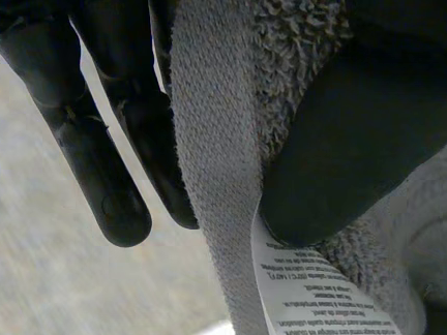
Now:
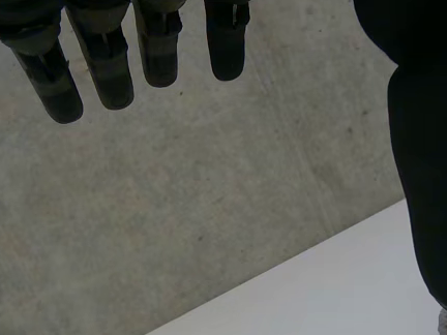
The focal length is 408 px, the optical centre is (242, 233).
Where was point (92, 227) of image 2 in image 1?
[99, 232]
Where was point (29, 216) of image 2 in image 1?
[29, 217]
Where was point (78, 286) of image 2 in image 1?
[78, 299]
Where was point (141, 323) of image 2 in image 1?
out of view
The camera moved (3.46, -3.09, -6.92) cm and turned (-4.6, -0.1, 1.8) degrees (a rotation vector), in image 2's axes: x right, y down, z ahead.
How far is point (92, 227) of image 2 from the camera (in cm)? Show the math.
Match in image 1: (99, 232)
Lens distortion: small
With the camera's turn undone = (99, 232) rotated by (4.6, 0.1, -1.8) degrees = (99, 204)
Parallax in y = 204 − 227 = -23 px
Pixels from centre = 204 − 233 = -29 px
Depth = (focal length × move down − pixels from centre × move ahead) ÷ parallax = (408 × (-3.09) − (-29) × (-6.92)) ÷ (-23) = (-1260.72 − 200.68) ÷ (-23) = -1461.4 ÷ (-23) = 63.5 cm
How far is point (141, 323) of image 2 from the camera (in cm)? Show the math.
Match in image 1: out of view, so can't triangulate
Estimated depth ≈ 65.8 cm
